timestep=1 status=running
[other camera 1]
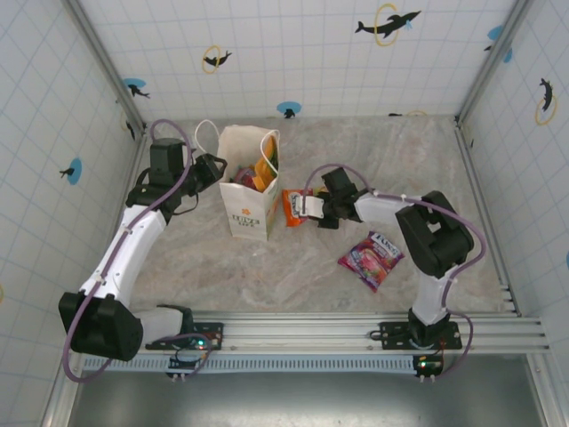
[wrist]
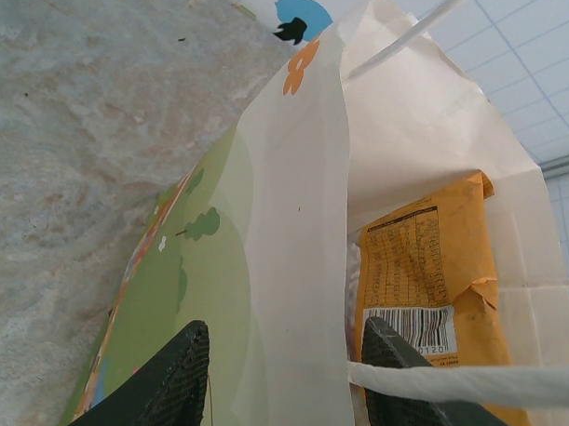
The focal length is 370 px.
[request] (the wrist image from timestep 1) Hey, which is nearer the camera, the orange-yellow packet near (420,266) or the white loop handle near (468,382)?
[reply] the white loop handle
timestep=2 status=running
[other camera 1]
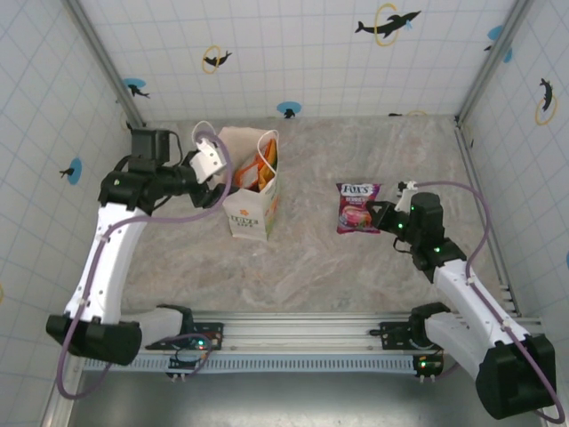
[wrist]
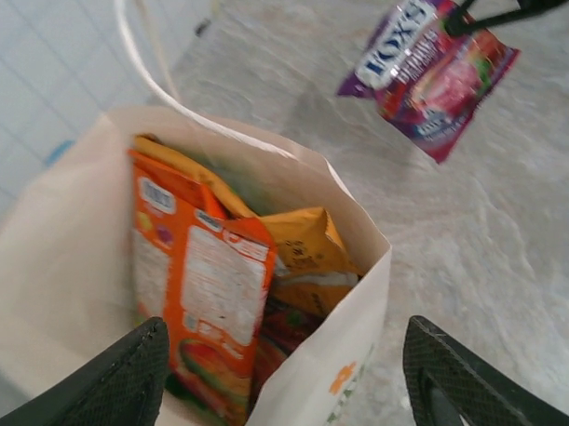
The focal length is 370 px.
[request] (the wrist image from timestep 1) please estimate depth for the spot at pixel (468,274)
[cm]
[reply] 17.0 cm
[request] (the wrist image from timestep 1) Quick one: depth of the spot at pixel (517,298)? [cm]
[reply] 18.5 cm
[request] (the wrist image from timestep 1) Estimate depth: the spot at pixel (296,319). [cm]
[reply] 8.9 cm
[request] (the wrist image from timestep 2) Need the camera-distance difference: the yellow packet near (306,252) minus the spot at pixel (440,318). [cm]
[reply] -17.1 cm
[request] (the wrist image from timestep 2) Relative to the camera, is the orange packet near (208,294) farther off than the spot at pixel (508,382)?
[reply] yes
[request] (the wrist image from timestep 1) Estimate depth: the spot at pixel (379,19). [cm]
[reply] 12.4 cm
